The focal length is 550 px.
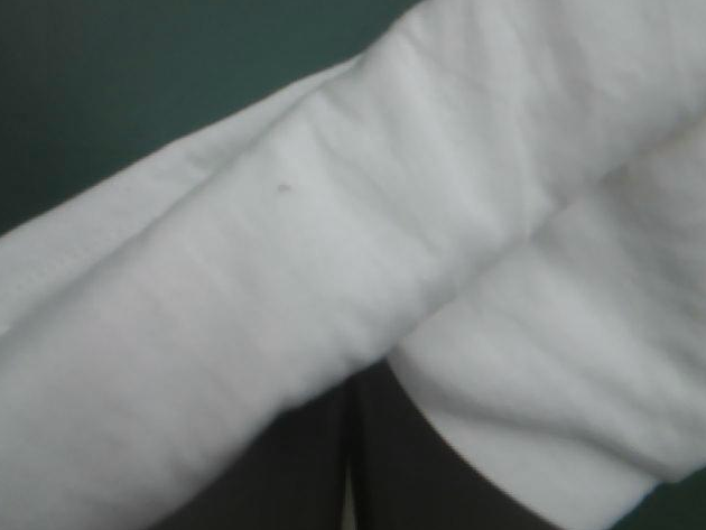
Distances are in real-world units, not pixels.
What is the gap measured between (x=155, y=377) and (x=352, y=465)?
0.042 metres

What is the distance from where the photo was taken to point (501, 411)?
4.72 inches

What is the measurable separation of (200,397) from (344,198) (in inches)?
1.57

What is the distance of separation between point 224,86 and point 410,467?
3.27 inches

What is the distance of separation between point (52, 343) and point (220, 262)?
0.029m

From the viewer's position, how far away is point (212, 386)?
0.296 ft

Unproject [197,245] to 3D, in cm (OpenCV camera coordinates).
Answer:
(-2.6, -0.3, 9.2)

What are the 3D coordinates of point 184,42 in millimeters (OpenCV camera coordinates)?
(-35, -46, 112)

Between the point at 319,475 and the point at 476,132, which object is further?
the point at 476,132

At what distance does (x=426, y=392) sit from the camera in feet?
0.387

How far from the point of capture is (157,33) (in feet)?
0.365

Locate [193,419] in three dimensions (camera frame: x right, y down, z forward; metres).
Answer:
(-0.025, 0.025, 0.090)

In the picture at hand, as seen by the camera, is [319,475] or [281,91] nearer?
[319,475]

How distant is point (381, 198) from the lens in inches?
3.70

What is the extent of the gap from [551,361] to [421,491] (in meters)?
0.062

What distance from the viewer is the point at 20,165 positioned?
0.357 ft

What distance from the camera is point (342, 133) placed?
0.096 m

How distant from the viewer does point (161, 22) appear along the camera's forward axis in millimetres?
111

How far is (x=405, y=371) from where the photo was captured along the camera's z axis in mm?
116

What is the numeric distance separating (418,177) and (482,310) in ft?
0.124
